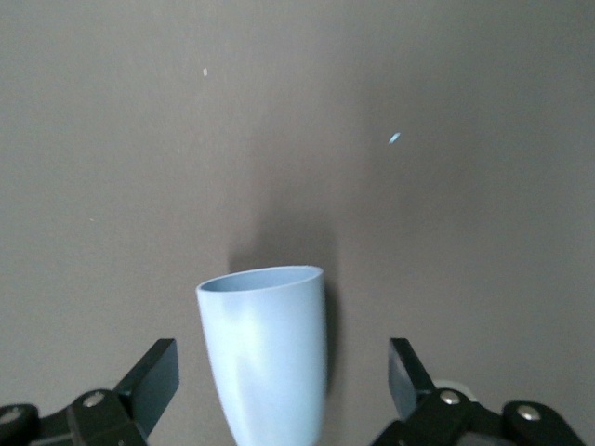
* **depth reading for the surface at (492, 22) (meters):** 0.277
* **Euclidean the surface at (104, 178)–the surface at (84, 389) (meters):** 0.157
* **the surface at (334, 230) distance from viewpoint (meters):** 0.267
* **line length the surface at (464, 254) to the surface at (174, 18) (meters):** 0.288
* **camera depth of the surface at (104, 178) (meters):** 0.273
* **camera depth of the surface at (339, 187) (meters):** 0.269
